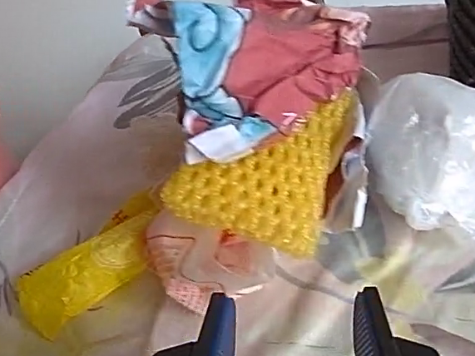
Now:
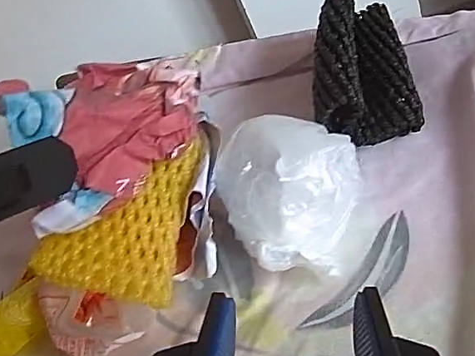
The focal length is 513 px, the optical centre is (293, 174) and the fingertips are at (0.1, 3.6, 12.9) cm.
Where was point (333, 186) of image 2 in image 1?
out of view
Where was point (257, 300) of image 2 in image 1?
[391, 260]
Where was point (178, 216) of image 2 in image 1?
[328, 162]
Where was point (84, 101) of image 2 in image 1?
[264, 22]
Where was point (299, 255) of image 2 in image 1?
[449, 216]
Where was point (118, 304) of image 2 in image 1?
[251, 250]
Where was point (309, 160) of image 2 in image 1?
out of view
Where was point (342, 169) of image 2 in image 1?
out of view
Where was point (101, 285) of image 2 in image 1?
[247, 225]
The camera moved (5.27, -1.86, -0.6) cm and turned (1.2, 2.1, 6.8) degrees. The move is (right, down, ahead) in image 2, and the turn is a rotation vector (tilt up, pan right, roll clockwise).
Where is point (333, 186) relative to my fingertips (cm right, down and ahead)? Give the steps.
Match in image 1: out of view, so can't triangulate
Depth by eye ≈ 19.4 cm
Right of the camera = (x - centre x) · depth / focal length = (333 - 293) · 19.4 / 513 = 1.5 cm
Down from the camera = (y - centre y) · depth / focal length = (186 - 174) · 19.4 / 513 = 0.5 cm
From the fingertips = (right, down, depth) - fingertips = (1.5, 0.5, 19.4) - (0.1, 3.6, 12.9) = (1.4, -3.1, 6.5) cm
Is that point where the fingertips would close? no
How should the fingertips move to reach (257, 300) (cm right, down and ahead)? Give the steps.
Match in image 1: (391, 260)
Lens distortion: small
Corrected for the turn = (391, 260) rotated by (-1.2, -2.1, -6.8) degrees = (382, 259)
Parallax in x = 382 - 257 = 125 px
Pixels from centre = 382 - 293 = 89 px
Depth = (focal length · move right - pixels from centre · move ahead) / parallax = (513 · 5.27 - 89 · (-0.6)) / 125 = (2703.51 - (-53.4)) / 125 = 2756.91 / 125 = 22.1 cm
Right of the camera ≈ -1.6 cm
Down from the camera ≈ 5.6 cm
From the fingertips = (right, down, depth) - fingertips = (-1.6, 5.6, 22.1) - (0.1, 3.6, 12.9) = (-1.7, 2.0, 9.2) cm
Is that point where the fingertips would close? no
